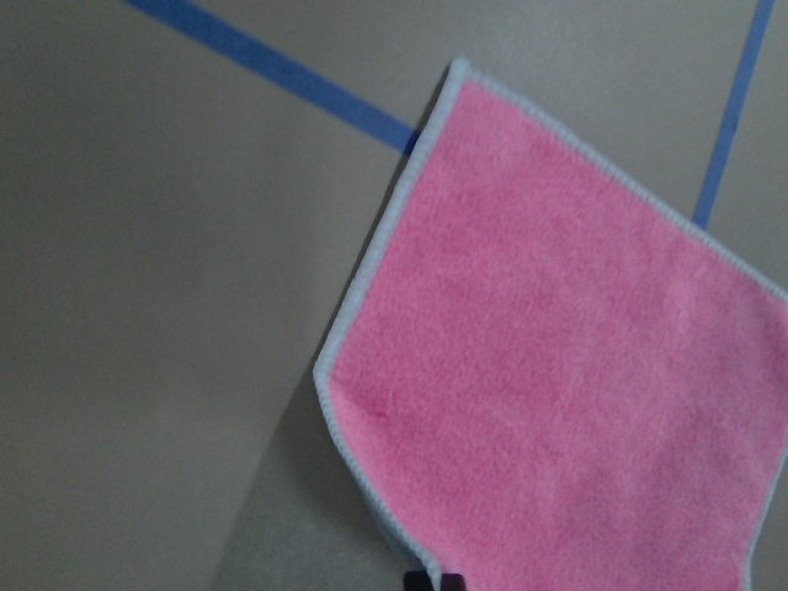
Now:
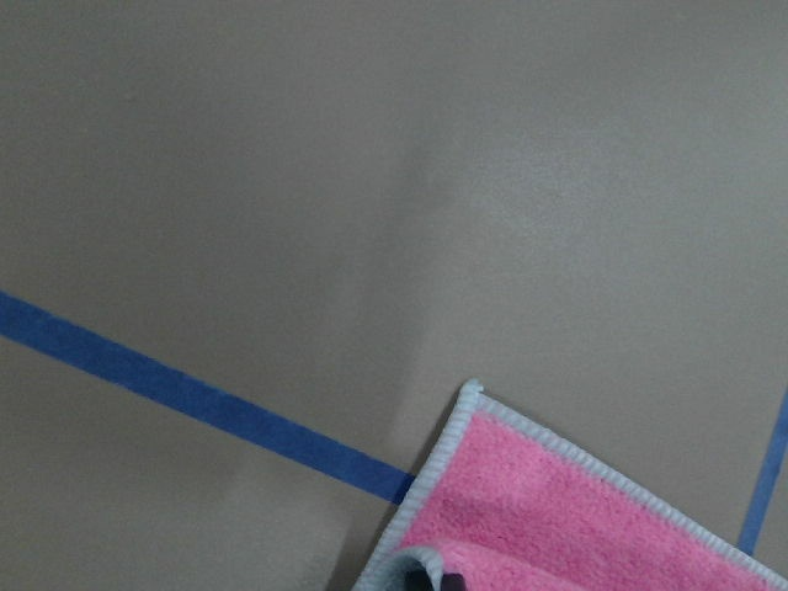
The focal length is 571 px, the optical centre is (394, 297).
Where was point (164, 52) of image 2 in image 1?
out of view
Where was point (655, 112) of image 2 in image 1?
out of view
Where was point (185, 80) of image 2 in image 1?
out of view
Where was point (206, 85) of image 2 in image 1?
out of view
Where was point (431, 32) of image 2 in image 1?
out of view
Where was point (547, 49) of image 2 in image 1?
out of view
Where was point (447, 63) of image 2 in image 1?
out of view
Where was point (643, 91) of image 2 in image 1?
out of view
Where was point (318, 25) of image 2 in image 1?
out of view
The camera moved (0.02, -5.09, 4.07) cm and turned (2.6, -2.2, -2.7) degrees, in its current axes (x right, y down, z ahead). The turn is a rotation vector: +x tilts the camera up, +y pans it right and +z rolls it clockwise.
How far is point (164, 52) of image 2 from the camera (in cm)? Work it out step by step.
In image 1: out of view, so can't triangulate
Depth by eye: about 16.3 cm
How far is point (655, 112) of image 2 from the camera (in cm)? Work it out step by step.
In image 1: out of view, so can't triangulate
Depth by eye: about 21.8 cm
